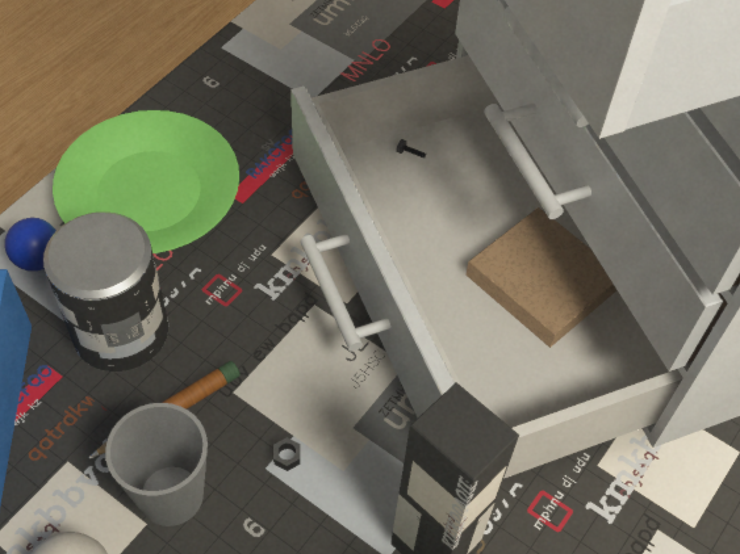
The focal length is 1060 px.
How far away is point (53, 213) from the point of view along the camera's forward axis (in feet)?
2.88

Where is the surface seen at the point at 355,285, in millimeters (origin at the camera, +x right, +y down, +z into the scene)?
(-11, 7, 836)

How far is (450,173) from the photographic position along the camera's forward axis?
2.967 ft

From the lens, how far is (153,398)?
30.93 inches

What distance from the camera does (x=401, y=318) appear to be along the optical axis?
0.73m

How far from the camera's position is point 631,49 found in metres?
0.40

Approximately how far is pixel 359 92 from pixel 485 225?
150 millimetres

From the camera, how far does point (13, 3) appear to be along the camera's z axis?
7.568ft

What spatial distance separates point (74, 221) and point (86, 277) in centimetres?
5.0

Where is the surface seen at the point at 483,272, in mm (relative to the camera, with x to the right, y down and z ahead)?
(87, -4, 823)

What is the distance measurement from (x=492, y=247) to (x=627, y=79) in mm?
424

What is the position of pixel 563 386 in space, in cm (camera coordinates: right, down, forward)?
(14.4, 8.2, 79.3)

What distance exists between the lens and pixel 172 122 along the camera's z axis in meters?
0.92

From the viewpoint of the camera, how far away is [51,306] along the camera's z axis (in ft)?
2.71

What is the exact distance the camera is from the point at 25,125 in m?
2.11
